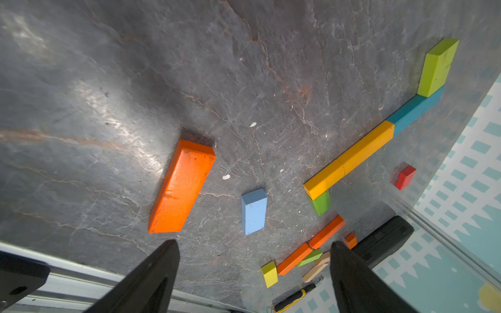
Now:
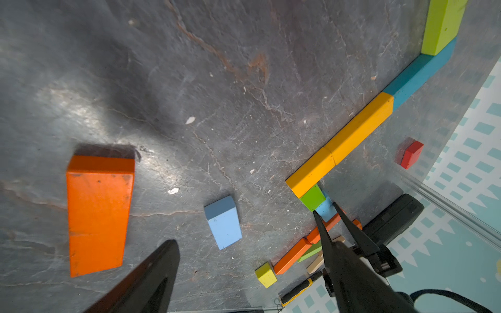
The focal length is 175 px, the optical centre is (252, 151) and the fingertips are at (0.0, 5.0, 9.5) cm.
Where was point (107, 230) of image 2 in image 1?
[184, 198]
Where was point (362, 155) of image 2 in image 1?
[365, 171]
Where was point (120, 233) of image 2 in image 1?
[190, 202]
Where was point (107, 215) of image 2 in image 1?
[189, 186]
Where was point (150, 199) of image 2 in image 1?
[209, 180]
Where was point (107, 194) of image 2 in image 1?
[195, 170]
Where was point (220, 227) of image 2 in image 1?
[252, 213]
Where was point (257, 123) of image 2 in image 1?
[294, 132]
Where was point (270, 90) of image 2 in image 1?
[307, 109]
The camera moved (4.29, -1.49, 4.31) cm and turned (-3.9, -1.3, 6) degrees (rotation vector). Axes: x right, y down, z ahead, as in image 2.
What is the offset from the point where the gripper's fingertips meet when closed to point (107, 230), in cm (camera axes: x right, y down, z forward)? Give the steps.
Same point in image 1: (184, 198)
Lens distortion: small
Corrected for the turn = (184, 198) rotated by (3.9, 1.3, -6) degrees = (194, 192)
Shift in x = 194 - 107 = 87 px
Pixels from centre = 194 - 252 = -58 px
Depth = (focal length × move right - pixels from centre × move ahead) / shift = (175 × 4.29 - (-58) × 4.31) / 87 = (750.75 - (-249.98)) / 87 = 1000.73 / 87 = 11.5 cm
Right of the camera ≈ -9.6 cm
Down from the camera ≈ 4.9 cm
From the fingertips = (right, down, depth) - fingertips = (-9.6, 4.9, 11.5) - (0.0, 5.0, 9.5) = (-9.6, -0.1, 2.0) cm
If I closed now, would that point be between the fingertips? no
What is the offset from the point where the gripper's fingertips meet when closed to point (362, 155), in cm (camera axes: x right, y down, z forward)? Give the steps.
Same point in image 1: (365, 171)
Lens distortion: small
Corrected for the turn = (365, 171) rotated by (3.9, 1.3, -6) degrees = (371, 147)
Shift in x = 371 - 362 = 9 px, too small to triangulate
Depth ≈ 27.4 cm
Right of the camera = (x - centre x) × depth / focal length = (362 - 252) × 27.4 / 175 = 17.2 cm
Down from the camera = (y - centre y) × depth / focal length = (155 - 151) × 27.4 / 175 = 0.6 cm
From the fingertips = (right, down, depth) - fingertips = (17.2, 0.6, 27.4) - (0.0, 5.0, 9.5) = (17.2, -4.4, 17.9) cm
If I closed now, would that point be between the fingertips? no
